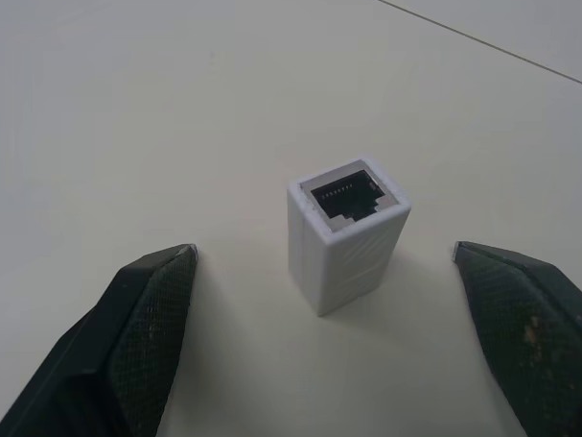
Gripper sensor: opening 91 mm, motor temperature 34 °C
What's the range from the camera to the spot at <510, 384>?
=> Close to 2.8 inches.
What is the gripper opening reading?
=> 91 mm
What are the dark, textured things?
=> the gripper's fingers
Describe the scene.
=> A small white Ethernet coupler stands upright on a plain, pale surface, with its socket facing up. Two dark gripper fingers reach in from the lower left and lower right, one on either side of it. A thin dark line crosses the top right corner.
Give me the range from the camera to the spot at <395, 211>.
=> Depth: 2.9 inches.
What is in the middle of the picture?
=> a white Ethernet coupler
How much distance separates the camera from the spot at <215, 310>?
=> About 3.7 inches from the camera.
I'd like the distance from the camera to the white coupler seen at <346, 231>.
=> I'd say 2.8 inches.
